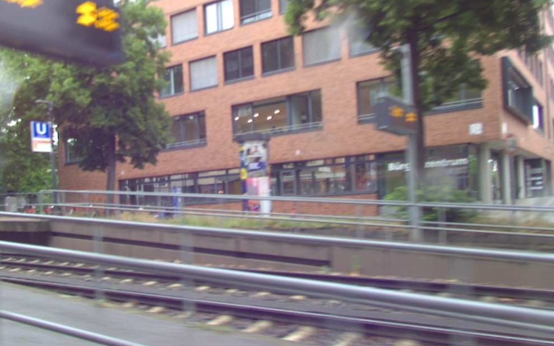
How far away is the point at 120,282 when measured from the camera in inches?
428

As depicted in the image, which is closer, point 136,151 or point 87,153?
point 136,151

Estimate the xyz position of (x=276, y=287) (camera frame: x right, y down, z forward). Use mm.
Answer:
(-23, 1926, 9614)

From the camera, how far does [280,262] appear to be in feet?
41.2

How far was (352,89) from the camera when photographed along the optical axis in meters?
30.2

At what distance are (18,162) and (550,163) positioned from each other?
4009cm

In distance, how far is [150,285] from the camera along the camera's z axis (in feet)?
34.2

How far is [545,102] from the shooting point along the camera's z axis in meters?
44.6

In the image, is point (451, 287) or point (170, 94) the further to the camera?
point (170, 94)

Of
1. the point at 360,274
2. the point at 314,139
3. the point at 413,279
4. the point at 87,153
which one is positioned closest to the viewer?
the point at 413,279

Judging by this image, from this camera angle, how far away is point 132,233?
14.8 m

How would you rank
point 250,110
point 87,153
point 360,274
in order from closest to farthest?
1. point 360,274
2. point 87,153
3. point 250,110

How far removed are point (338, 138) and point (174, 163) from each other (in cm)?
1150

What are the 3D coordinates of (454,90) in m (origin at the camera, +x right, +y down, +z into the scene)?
(6.03, -2.73, 20.29)

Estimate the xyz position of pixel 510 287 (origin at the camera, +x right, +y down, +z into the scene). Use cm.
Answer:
(369, 180, 930)

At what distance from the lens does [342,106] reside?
99.8ft

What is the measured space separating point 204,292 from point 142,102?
19507 mm

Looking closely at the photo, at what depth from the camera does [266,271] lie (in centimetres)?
1144

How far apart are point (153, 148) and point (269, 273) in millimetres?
18717

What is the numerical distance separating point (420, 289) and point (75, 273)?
726 cm

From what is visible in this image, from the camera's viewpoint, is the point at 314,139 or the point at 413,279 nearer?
the point at 413,279

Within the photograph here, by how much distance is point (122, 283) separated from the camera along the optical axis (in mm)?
10591

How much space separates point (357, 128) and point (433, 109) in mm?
9592
